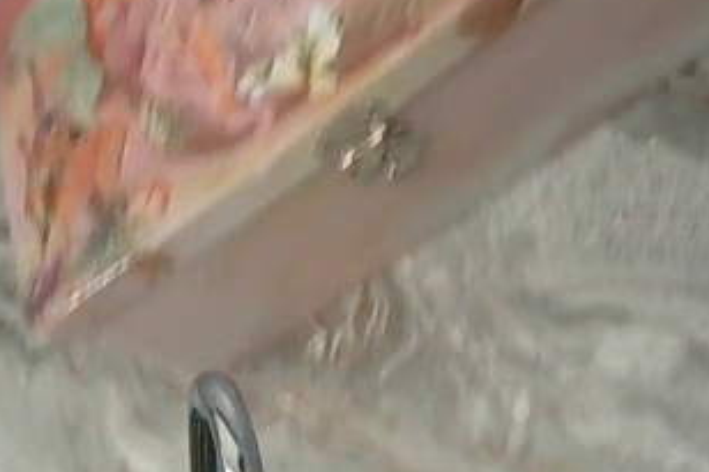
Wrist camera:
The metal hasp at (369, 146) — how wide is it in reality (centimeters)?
2.2 centimetres
